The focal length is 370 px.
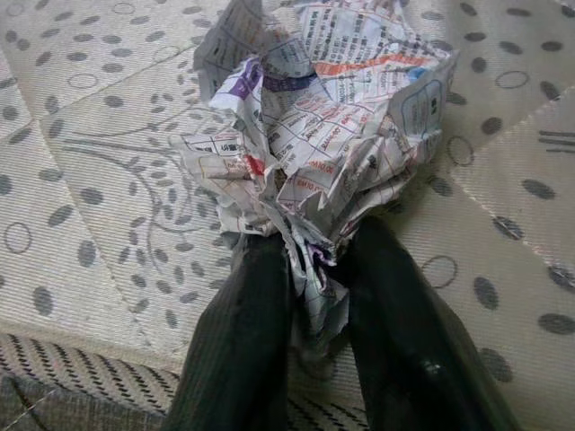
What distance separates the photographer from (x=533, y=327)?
85 millimetres

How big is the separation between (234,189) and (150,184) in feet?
0.091

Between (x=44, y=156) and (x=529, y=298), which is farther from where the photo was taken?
(x=44, y=156)

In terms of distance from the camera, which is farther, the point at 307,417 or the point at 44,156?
the point at 44,156

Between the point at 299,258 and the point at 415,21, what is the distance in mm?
105

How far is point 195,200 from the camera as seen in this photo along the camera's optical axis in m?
0.105

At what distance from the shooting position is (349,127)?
0.348ft

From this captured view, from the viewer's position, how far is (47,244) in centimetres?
10.3

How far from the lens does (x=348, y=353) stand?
0.282ft

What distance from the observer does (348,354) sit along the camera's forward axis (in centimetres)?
8.6

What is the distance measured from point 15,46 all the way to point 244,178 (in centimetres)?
12.4

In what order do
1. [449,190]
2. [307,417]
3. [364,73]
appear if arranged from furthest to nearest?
[364,73] → [449,190] → [307,417]

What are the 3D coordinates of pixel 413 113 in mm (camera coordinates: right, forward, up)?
(37, 107, 29)

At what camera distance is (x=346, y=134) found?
103 mm

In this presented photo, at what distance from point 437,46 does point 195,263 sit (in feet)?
0.360

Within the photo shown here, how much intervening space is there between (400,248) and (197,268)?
5.1cm

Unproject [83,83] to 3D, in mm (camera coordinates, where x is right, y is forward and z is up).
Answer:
(-76, 136, 48)

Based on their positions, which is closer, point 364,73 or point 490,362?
point 490,362

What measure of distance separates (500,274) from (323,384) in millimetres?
52

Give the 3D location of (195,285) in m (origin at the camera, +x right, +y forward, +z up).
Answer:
(-0.024, 0.094, -0.019)

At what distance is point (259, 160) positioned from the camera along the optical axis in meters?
0.097

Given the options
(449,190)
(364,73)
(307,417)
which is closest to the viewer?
(307,417)

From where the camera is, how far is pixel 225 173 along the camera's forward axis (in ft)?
0.339
